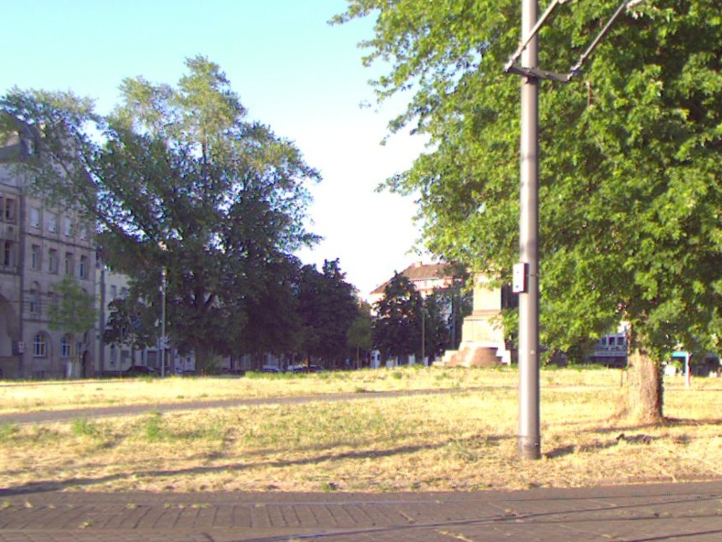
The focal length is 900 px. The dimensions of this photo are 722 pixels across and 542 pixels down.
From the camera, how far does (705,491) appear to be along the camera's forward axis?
10083 mm

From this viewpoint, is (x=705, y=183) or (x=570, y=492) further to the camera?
(x=705, y=183)

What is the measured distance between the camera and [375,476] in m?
10.1

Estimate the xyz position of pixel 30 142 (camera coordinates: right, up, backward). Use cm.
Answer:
(-2186, 809, -6051)

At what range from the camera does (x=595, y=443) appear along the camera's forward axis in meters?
12.9

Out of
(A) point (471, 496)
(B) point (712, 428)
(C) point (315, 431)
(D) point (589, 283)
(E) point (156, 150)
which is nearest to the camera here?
(A) point (471, 496)

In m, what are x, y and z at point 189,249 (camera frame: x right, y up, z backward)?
(-11.06, 1.30, -58.65)

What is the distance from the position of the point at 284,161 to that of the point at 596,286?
50.8m

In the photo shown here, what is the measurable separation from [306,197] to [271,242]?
8.46 meters

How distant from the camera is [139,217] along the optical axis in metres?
59.2

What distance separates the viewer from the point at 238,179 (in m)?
64.7

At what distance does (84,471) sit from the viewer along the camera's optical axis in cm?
1031

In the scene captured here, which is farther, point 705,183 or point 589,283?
point 589,283

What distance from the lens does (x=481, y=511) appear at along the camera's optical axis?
28.0ft

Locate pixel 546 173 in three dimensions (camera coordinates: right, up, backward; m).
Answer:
(3.63, 1.82, -17.79)

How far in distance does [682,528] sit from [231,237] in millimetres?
58985

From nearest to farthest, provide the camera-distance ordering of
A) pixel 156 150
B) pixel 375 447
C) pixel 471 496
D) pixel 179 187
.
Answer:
pixel 471 496, pixel 375 447, pixel 156 150, pixel 179 187

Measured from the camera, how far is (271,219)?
2555 inches

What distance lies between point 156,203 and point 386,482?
52233 millimetres

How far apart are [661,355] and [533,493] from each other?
5113 mm

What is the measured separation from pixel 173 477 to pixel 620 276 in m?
8.93

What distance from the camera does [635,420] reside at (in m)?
15.6
